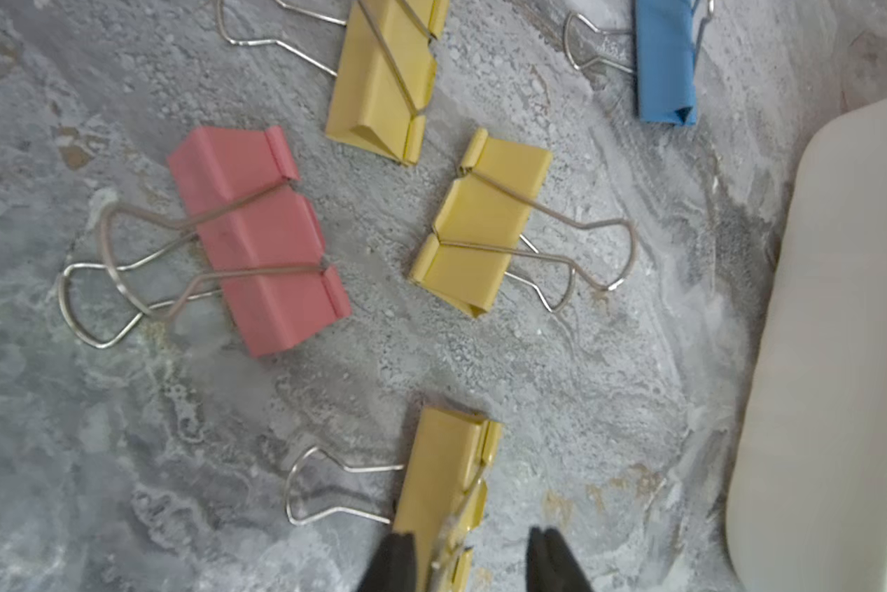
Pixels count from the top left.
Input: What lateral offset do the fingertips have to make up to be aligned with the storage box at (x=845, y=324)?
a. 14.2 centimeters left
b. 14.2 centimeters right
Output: b
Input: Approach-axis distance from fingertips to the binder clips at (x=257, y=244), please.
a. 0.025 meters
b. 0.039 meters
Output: b
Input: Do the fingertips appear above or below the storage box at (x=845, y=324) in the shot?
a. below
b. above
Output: a
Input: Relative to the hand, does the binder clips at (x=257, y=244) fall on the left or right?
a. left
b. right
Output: a
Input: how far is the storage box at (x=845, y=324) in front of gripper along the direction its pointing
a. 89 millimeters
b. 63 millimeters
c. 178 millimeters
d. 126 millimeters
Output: a
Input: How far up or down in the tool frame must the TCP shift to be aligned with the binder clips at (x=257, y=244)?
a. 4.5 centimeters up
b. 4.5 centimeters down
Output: a
